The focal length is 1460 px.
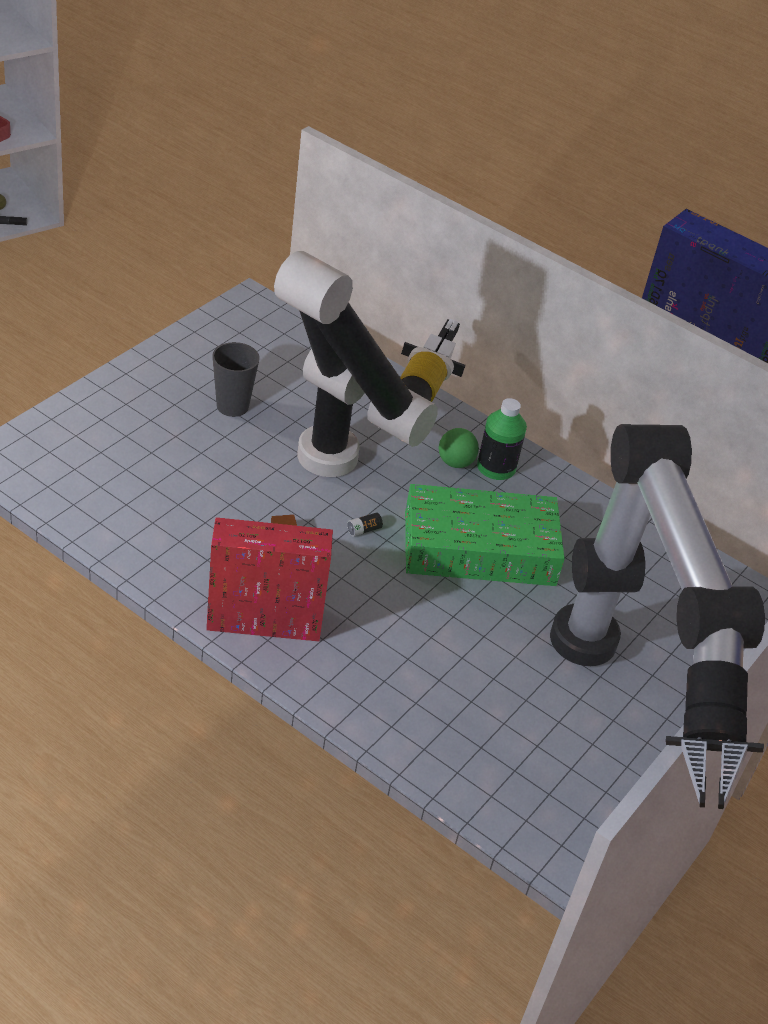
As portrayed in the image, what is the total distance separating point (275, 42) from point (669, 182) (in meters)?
1.403

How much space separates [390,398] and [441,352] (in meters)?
0.243

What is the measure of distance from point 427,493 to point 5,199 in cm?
213.4

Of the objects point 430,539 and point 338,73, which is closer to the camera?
point 430,539

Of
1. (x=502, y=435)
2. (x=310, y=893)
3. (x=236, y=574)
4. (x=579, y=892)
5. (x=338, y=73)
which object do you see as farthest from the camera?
(x=338, y=73)

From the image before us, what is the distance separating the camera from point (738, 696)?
1.722 meters

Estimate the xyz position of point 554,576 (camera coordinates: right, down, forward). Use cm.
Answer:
(26.3, 10.0, 224.5)

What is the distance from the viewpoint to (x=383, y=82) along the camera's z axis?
4747 millimetres

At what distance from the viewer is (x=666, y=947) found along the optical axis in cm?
258.8

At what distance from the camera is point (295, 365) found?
2.574 meters

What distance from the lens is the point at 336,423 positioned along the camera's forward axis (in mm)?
2319

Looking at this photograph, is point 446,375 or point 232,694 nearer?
point 446,375

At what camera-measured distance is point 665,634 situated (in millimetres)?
2216

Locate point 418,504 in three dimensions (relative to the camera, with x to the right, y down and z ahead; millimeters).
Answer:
(54, -12, 2264)

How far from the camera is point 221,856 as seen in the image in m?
2.610

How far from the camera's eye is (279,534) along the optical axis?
201.6 centimetres

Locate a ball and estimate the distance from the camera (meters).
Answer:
(458,448), 2.383 meters

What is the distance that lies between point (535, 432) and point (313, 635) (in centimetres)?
75.5
